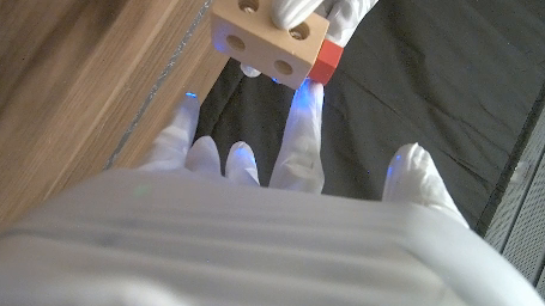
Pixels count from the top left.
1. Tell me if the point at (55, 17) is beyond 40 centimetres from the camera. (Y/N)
N
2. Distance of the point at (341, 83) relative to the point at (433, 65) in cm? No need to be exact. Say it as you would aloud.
Twenty-seven centimetres
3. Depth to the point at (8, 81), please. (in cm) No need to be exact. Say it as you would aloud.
Twenty centimetres
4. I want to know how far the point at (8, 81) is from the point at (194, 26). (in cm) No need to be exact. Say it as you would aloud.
Twenty-seven centimetres
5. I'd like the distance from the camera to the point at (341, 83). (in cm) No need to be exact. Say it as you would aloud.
Seventy centimetres
